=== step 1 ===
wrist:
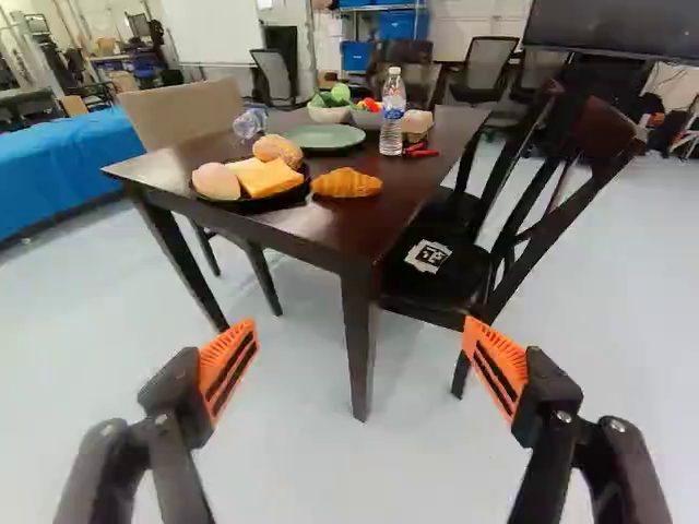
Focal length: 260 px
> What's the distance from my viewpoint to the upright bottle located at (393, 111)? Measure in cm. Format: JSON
{"answer_cm": 63.8}
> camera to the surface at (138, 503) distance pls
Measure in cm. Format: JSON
{"answer_cm": 66.0}
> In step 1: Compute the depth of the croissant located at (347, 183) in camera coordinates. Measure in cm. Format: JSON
{"answer_cm": 50.7}
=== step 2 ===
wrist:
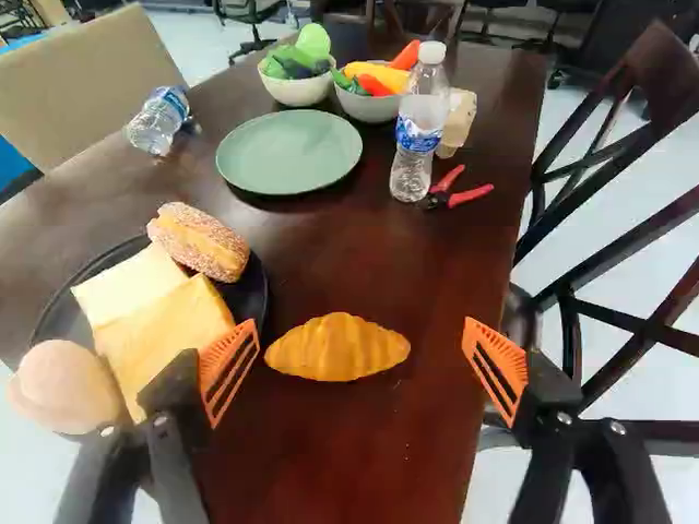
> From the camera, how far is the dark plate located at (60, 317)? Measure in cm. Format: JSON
{"answer_cm": 28.6}
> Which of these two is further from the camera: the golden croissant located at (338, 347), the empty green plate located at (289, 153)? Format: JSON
{"answer": "empty green plate"}
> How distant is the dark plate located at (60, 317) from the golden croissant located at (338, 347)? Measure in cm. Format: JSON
{"answer_cm": 32.3}
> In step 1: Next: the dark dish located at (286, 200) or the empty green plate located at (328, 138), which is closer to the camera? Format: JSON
{"answer": "dark dish"}
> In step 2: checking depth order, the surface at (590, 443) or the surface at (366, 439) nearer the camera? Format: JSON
{"answer": "surface at (590, 443)"}
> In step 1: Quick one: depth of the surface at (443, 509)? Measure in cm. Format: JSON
{"answer_cm": 71.2}
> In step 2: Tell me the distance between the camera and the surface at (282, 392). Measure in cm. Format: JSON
{"answer_cm": 25.9}
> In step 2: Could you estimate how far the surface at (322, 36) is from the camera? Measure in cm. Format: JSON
{"answer_cm": 54.1}
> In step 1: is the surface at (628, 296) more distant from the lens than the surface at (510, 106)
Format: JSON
{"answer": false}
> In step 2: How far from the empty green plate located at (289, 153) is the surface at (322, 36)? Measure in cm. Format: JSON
{"answer_cm": 29.1}
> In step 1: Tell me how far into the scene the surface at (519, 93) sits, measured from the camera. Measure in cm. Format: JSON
{"answer_cm": 285.5}
